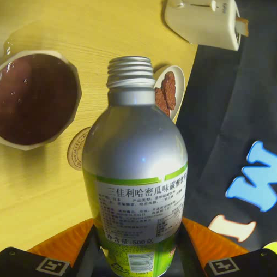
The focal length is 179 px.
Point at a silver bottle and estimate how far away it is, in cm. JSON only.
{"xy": [137, 164], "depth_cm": 8.1}
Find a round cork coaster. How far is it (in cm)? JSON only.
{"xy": [77, 149], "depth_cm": 32.7}
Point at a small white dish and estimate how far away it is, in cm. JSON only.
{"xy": [180, 83], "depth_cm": 51.6}
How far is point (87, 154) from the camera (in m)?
0.09
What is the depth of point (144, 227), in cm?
9.2
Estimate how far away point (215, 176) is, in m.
0.76
